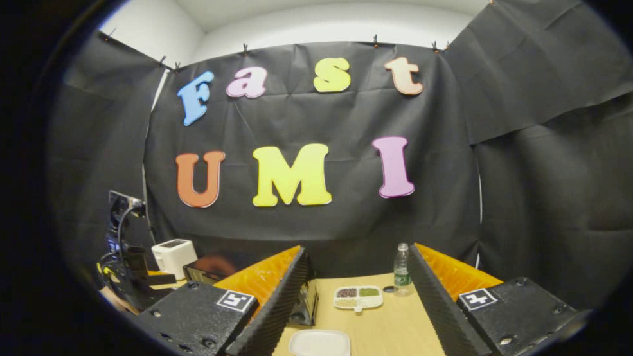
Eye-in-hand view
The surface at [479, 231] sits 0.78 m from the camera.
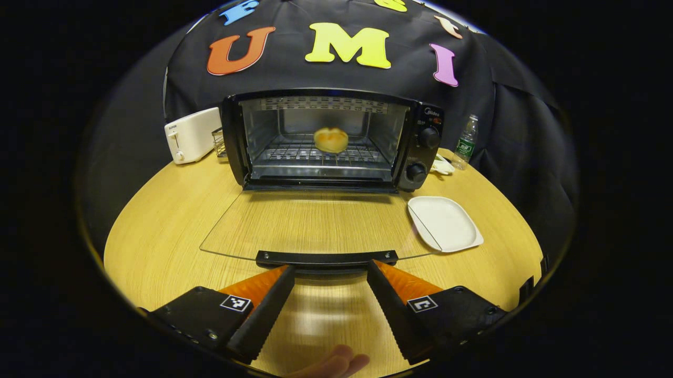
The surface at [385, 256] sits 0.15 m from the camera.
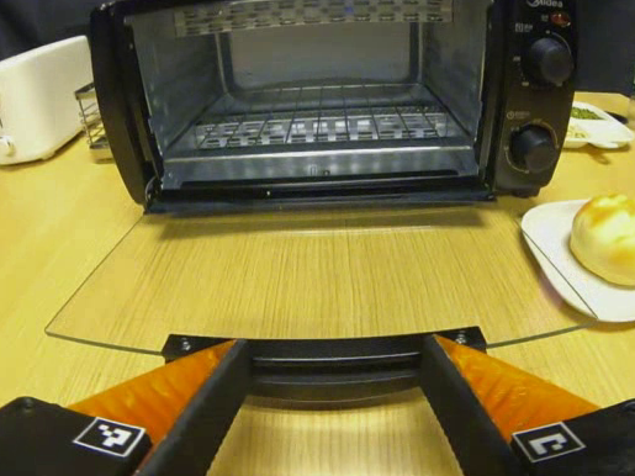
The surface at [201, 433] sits 0.10 m from the camera.
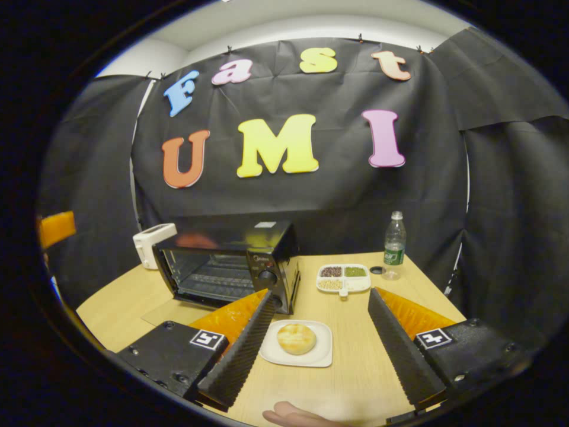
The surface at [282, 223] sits 0.56 m from the camera.
